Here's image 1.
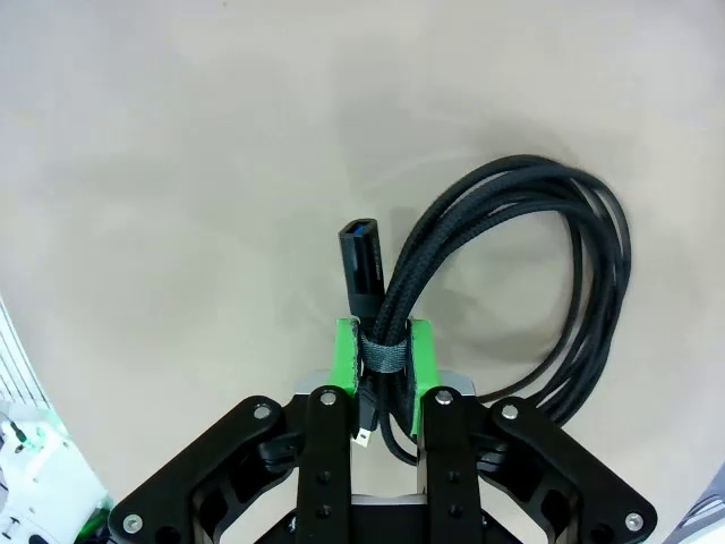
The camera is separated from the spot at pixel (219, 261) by eighteen centimetres.
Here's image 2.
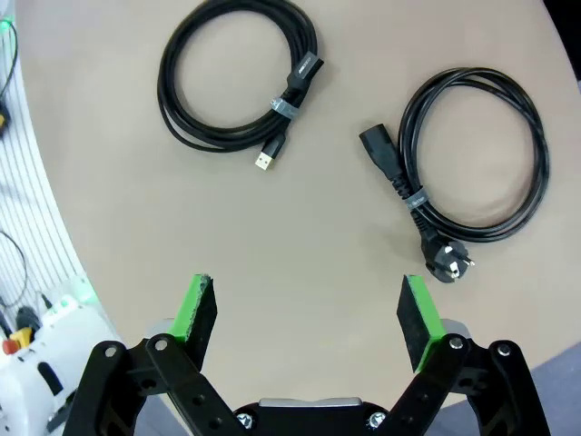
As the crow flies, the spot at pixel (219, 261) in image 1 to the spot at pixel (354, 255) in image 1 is seven centimetres.
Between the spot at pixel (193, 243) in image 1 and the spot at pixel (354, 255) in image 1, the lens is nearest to the spot at pixel (354, 255) in image 1.
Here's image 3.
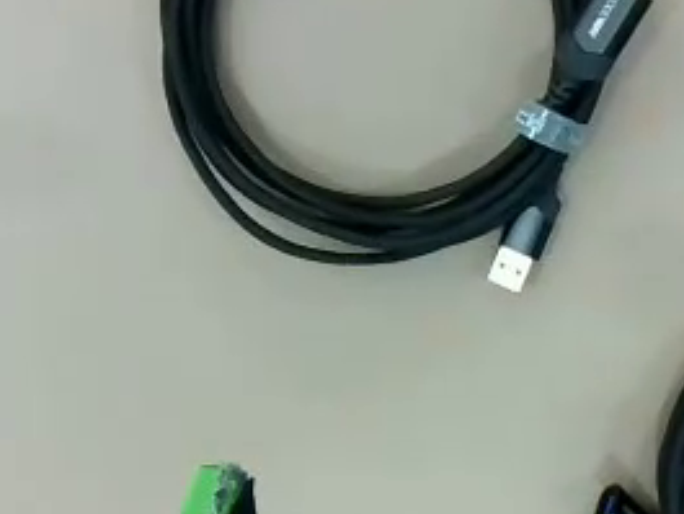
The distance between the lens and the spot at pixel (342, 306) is thirty-two centimetres.
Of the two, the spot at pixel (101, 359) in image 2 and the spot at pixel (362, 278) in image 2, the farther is the spot at pixel (362, 278) in image 2.
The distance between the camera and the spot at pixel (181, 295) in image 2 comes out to thirty-three centimetres.
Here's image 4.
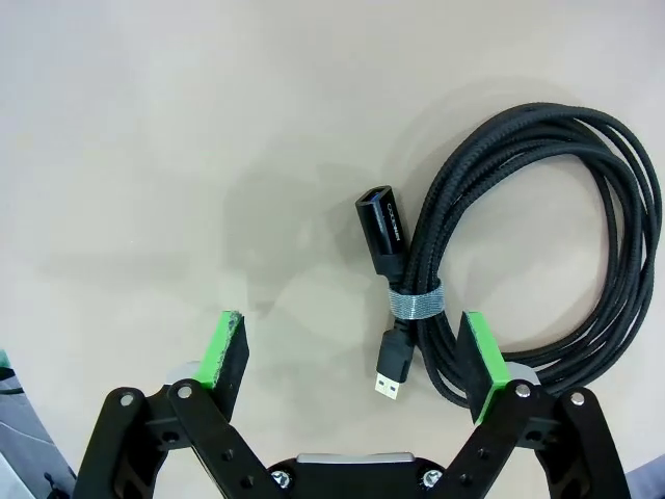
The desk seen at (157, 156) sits fourteen centimetres from the camera.
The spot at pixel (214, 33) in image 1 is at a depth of fourteen centimetres.
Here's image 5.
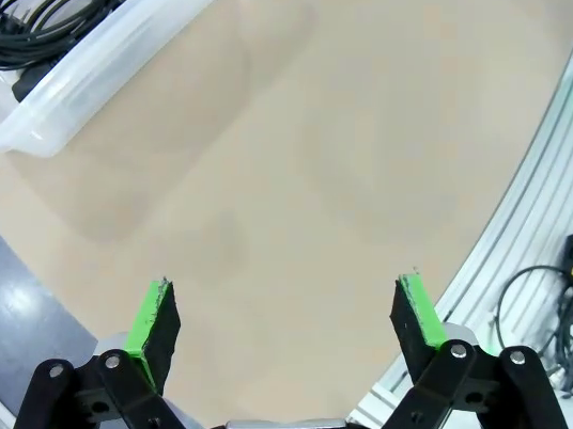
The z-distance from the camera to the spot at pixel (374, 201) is thirty-six centimetres.
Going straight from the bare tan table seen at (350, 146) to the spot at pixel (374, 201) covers six centimetres.
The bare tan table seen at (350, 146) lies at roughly thirty-seven centimetres from the camera.
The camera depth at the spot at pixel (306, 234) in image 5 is thirty-five centimetres.
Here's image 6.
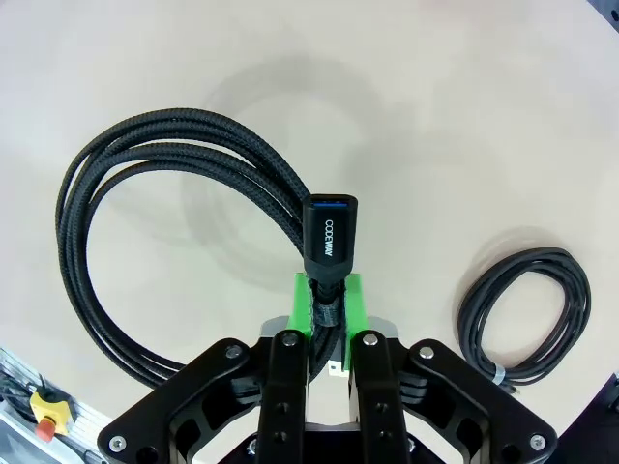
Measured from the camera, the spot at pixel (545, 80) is twenty centimetres away.
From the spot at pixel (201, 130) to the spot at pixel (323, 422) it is twenty-eight centimetres.
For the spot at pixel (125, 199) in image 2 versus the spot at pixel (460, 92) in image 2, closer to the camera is the spot at pixel (460, 92) in image 2.
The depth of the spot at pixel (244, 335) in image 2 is thirty-three centimetres.
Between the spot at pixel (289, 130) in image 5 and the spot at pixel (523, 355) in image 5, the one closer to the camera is the spot at pixel (523, 355) in image 5.
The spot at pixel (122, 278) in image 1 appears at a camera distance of eighteen centimetres.
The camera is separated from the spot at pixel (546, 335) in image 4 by sixteen centimetres.
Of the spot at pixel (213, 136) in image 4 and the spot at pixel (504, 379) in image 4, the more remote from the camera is the spot at pixel (213, 136) in image 4.
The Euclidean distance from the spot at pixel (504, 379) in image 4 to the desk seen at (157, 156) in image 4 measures fifteen centimetres.
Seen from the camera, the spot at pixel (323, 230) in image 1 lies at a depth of seventeen centimetres.
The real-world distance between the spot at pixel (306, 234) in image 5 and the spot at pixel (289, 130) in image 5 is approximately ten centimetres.
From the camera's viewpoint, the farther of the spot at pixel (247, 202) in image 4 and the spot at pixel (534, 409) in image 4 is the spot at pixel (247, 202) in image 4.
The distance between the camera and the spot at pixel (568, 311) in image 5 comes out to fifty centimetres.
